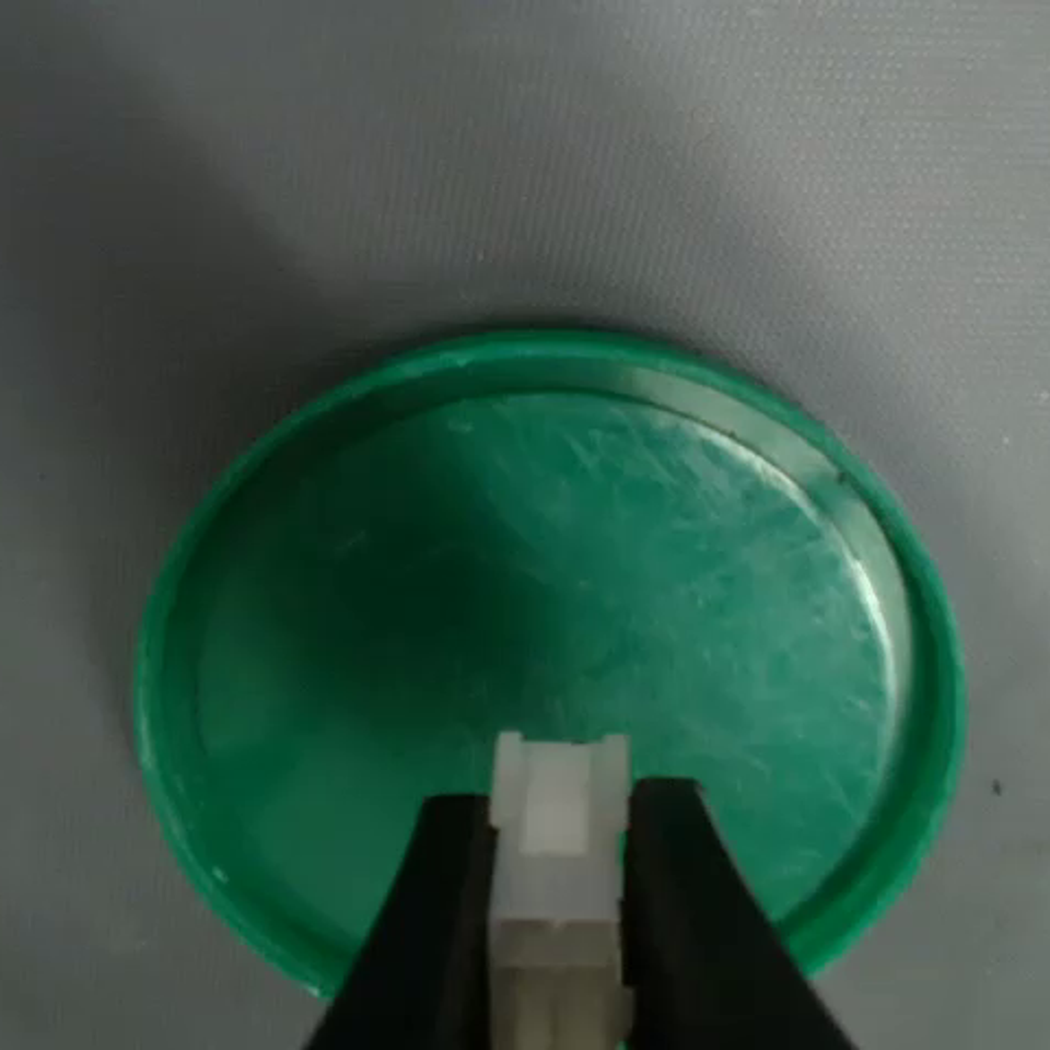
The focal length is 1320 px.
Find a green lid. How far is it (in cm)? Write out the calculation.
Location: (687, 589)
Edge pixels: (137, 676), (956, 639)
Apparent size = √((956 − 137)² + (676 − 639)²) = 820 px
Physical size ≈ 8.6 cm
Distance = focal length × physical size ÷ apparent size = 1320 × 8.6 ÷ 820 = 13.8 cm
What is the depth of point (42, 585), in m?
0.141
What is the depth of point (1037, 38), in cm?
11.6
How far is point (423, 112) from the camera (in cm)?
12.1
